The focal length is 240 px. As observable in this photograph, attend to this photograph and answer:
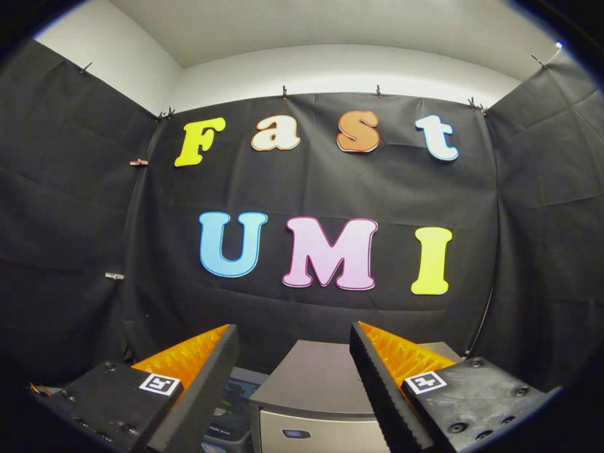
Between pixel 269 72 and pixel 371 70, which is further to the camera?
pixel 269 72

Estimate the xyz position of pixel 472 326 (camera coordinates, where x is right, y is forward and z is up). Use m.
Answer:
(0.716, 0.726, -0.479)

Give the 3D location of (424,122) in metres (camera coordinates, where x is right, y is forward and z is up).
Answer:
(0.586, 0.933, 0.571)

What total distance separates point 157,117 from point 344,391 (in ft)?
5.865

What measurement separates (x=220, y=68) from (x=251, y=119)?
3.529 feet

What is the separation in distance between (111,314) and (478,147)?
2.097 meters

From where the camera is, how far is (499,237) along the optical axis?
77.0cm

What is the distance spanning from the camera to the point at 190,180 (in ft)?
3.588

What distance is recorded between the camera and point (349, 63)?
123.4 cm

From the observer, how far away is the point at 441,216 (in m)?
0.852

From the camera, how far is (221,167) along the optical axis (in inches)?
42.52

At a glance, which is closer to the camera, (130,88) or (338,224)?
(338,224)

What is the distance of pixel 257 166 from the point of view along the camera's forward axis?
3.431 feet

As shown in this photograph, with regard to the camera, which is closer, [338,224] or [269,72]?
[338,224]

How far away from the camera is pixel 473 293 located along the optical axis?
0.758 metres

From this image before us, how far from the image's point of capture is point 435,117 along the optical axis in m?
0.932

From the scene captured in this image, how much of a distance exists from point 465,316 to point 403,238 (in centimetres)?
47.5
